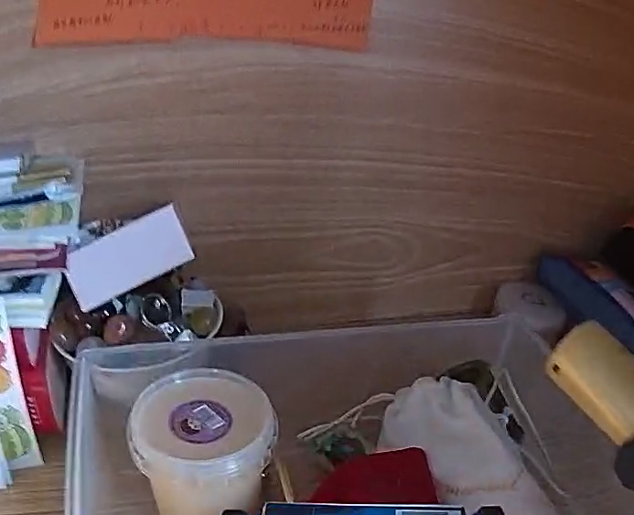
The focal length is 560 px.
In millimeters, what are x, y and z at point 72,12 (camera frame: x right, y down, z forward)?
(-139, -149, 280)

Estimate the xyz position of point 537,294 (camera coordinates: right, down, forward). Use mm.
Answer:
(184, 25, 446)

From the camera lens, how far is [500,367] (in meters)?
0.32

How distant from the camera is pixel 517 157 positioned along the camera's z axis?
0.40 m

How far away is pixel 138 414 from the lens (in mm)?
227

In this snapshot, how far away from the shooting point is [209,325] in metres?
0.31

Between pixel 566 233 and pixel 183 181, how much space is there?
0.31m

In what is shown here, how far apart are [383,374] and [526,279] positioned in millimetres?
218

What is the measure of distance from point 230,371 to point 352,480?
0.07m

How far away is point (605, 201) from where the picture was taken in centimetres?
44.0

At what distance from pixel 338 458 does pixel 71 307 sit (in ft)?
0.56

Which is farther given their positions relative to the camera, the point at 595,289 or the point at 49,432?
the point at 595,289

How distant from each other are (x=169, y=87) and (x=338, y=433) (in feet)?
0.73

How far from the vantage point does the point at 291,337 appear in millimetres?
277

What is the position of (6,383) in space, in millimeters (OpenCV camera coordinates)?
(-154, 53, 242)

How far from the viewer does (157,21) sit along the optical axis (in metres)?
0.30

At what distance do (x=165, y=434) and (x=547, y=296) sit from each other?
1.130ft

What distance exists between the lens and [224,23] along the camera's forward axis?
0.31 metres

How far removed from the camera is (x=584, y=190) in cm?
43.1

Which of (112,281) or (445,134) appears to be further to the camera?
(445,134)
